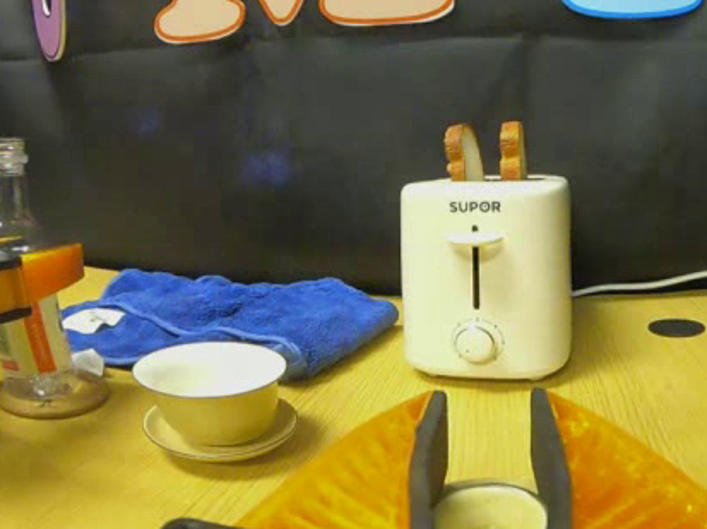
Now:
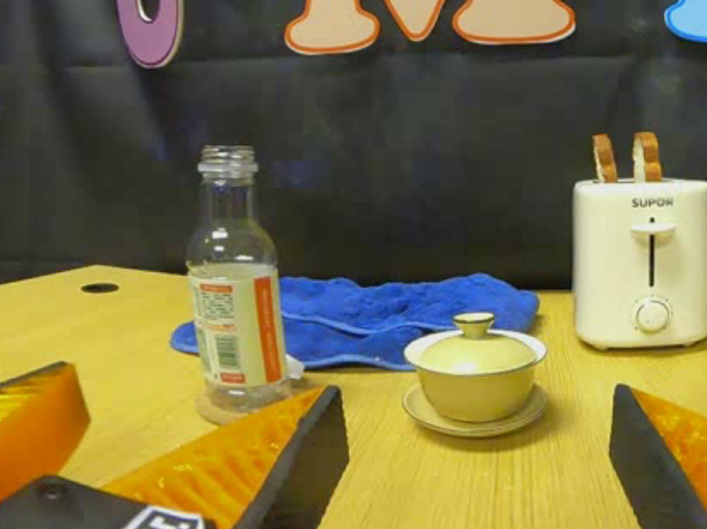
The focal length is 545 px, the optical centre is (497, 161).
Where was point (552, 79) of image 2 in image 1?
[431, 63]
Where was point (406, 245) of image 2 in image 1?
[280, 245]
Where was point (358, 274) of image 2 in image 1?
[235, 272]
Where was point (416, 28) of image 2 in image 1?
[281, 11]
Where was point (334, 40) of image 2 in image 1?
[200, 27]
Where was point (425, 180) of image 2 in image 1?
[294, 175]
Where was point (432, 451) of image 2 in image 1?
[159, 470]
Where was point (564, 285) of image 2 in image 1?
hidden
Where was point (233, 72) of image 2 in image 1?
[118, 64]
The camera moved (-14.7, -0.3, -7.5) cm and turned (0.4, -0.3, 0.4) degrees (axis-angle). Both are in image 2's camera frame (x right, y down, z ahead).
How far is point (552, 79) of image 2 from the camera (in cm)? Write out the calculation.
Same point in image 1: (431, 63)
Lens distortion: too large to triangulate
Depth by eye ~ 67.9 cm
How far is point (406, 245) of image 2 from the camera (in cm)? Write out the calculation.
Same point in image 1: (280, 245)
Lens distortion: too large to triangulate
Depth by eye ~ 71.8 cm
